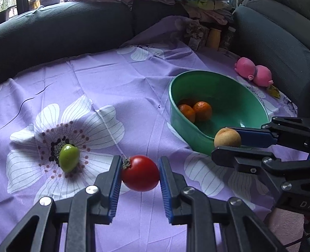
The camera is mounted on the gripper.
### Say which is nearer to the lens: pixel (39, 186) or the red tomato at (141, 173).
The red tomato at (141, 173)

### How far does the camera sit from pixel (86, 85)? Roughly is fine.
36 centimeters

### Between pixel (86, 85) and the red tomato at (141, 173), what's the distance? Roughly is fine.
33 centimeters

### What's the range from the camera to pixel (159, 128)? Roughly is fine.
26 centimeters

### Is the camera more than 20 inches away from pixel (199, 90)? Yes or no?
No

